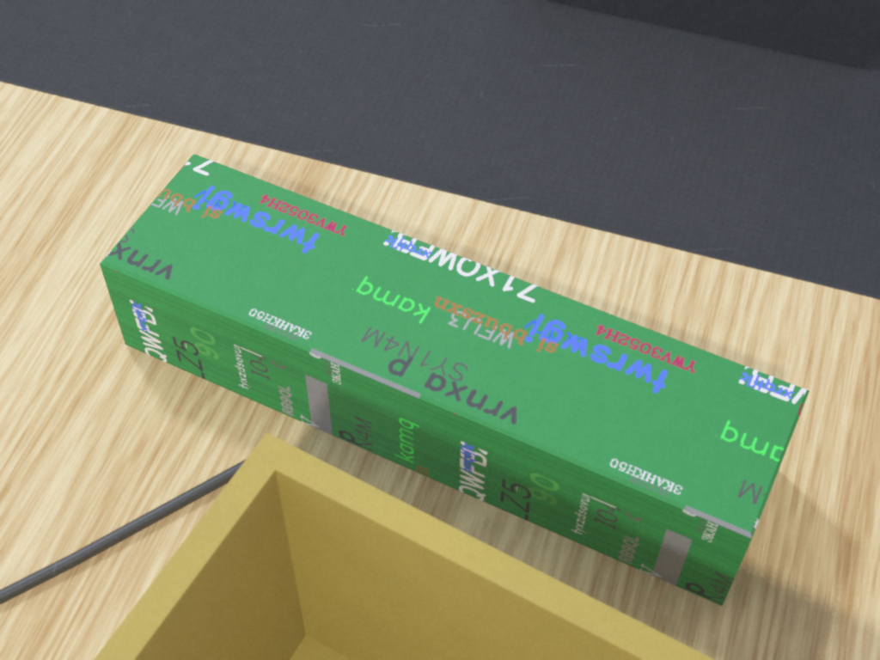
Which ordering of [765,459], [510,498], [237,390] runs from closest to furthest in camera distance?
[765,459] → [510,498] → [237,390]

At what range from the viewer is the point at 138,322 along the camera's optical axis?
34.9cm

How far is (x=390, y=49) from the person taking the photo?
1.619m

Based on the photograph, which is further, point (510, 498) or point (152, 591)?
point (510, 498)

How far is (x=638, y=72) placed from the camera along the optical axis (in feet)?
5.241

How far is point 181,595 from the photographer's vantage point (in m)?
0.230

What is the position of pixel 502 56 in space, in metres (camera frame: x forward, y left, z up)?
(1.613, -0.079, 0.346)

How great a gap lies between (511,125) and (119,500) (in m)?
1.251

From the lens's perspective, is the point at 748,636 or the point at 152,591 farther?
the point at 748,636

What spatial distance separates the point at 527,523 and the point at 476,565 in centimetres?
9.8

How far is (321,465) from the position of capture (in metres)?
0.247

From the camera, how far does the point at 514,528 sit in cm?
33.0

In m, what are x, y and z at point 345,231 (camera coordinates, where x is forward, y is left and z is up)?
(0.341, 0.025, 0.026)

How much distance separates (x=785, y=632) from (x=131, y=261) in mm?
191

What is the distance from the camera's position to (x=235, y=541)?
24.3 cm

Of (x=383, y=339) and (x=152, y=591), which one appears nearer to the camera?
(x=152, y=591)

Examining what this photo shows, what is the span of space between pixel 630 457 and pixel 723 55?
140.7 cm

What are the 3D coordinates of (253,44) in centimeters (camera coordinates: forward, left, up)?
(162.2, 23.7, 36.4)

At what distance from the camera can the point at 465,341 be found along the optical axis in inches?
12.57

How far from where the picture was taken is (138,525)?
12.85 inches

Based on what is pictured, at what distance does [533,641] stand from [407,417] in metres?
0.089

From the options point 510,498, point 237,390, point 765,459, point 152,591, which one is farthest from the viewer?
point 237,390

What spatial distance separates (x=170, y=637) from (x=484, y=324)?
0.122 meters
